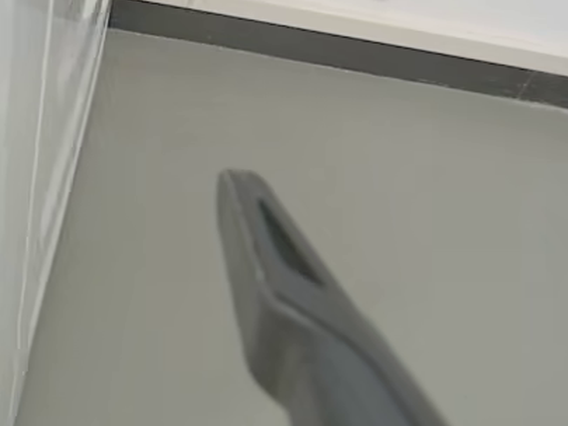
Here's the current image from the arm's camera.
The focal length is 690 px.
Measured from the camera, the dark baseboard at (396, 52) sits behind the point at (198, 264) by 251 millimetres.
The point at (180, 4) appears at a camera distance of 795 millimetres.
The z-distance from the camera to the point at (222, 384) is 536 millimetres.
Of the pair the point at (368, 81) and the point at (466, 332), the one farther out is the point at (368, 81).
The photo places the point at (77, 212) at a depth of 603 millimetres.
